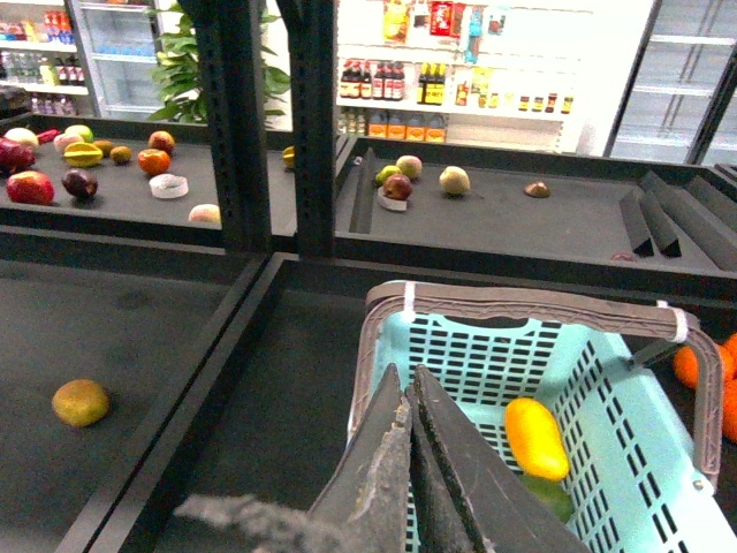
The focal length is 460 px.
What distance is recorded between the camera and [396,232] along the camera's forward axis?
1164mm

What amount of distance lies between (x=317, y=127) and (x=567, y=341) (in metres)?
0.519

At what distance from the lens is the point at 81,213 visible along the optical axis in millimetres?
1018

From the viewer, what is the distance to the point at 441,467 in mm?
75

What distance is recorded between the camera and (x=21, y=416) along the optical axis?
637mm

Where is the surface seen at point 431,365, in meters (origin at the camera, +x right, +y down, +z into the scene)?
(0.086, 0.113, 0.626)

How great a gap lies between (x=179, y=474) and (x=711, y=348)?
55.4cm

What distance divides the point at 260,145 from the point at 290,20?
22.6 cm

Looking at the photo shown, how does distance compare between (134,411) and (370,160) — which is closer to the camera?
(134,411)

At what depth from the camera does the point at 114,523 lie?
0.452 metres

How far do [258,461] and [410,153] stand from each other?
1305 mm

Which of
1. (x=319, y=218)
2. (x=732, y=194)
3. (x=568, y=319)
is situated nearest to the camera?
(x=568, y=319)

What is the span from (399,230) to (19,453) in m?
0.857

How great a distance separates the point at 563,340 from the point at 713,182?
4.303 ft

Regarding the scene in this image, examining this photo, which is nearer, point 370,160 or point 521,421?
point 521,421

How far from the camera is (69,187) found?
1223 millimetres

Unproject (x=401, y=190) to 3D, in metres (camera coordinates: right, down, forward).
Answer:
(0.093, -0.258, 1.288)

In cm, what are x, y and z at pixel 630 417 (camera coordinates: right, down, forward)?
(26.0, 13.3, 45.1)

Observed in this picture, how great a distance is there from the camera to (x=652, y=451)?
0.412 m

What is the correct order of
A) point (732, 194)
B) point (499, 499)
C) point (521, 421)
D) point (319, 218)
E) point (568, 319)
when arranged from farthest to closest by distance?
point (732, 194)
point (319, 218)
point (521, 421)
point (568, 319)
point (499, 499)

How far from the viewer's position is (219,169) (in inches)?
32.43

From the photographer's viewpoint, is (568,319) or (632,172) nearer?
(568,319)

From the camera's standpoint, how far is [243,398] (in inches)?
26.70
